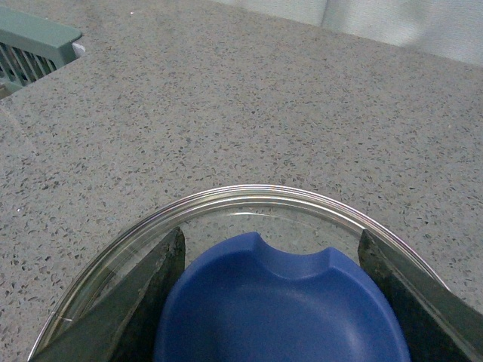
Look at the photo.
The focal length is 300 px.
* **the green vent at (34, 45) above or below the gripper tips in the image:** above
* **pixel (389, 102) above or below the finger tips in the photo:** above
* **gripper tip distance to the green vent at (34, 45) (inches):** 11.8
